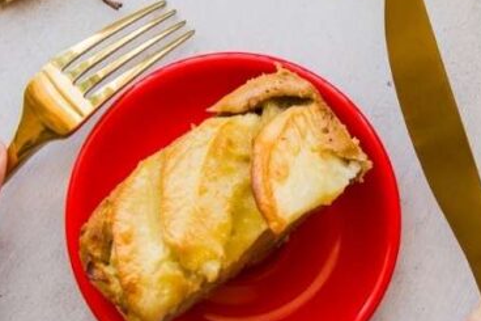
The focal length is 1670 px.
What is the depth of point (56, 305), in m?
0.606
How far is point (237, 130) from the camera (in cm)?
55.9
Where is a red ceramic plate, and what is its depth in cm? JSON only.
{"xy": [269, 291], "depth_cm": 60.0}
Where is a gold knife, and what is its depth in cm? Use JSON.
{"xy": [439, 126], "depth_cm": 56.0}
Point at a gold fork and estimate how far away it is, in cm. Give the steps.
Location: (90, 77)
Edges: (5, 176), (174, 9)
Size in pixels = √((174 − 5)² + (176 − 9)²) = 238 px
Physical size ≈ 8.2 cm
Depth = focal length × physical size ÷ size in pixels = 1670 × 8.2 ÷ 238 = 57.5 cm
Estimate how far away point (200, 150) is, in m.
0.553
